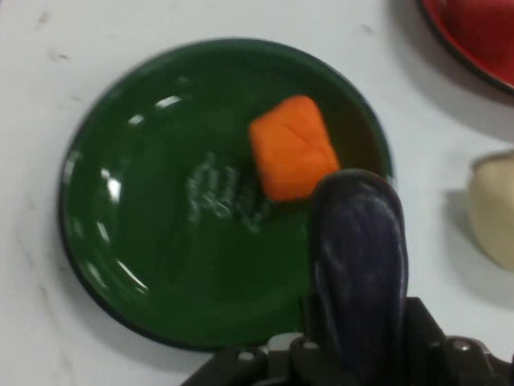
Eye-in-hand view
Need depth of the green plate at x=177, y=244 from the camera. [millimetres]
Looks like 396 millimetres.

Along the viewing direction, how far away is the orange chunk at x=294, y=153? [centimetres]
Depth: 36.2 centimetres.

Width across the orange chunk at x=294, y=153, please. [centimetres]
Best guess: 4.9 centimetres.

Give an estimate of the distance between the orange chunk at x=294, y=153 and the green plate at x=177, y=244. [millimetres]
Somewhere around 104 millimetres.

